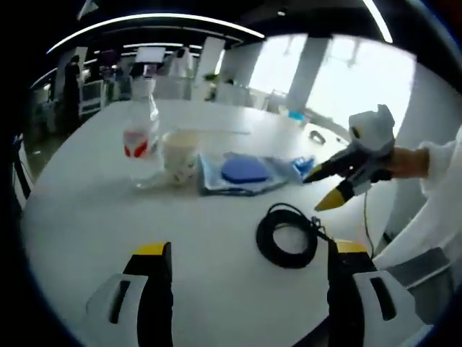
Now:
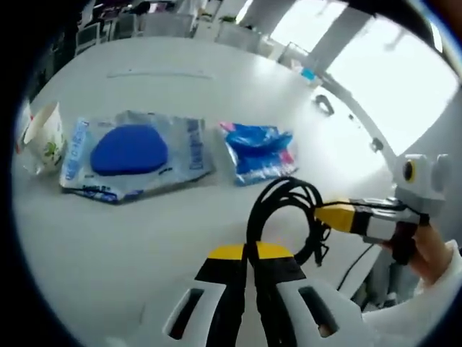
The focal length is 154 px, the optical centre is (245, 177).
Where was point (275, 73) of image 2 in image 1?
[276, 122]
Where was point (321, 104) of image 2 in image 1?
[315, 137]
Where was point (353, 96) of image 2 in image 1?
[334, 121]
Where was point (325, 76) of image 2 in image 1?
[307, 112]
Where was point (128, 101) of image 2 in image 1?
[214, 147]
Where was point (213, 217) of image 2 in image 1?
[299, 196]
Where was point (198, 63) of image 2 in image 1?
[232, 123]
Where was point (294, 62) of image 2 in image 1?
[280, 107]
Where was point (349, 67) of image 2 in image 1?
[324, 96]
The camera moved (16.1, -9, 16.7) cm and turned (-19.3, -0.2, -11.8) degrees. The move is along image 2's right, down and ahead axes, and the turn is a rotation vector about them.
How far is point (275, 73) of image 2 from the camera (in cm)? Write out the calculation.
Same point in image 1: (276, 122)
Lens distortion: too large to triangulate
Estimated depth ≈ 61.2 cm
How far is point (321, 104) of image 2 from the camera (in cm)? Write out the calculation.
Same point in image 1: (315, 137)
Lens distortion: too large to triangulate
Estimated depth ≈ 65.9 cm
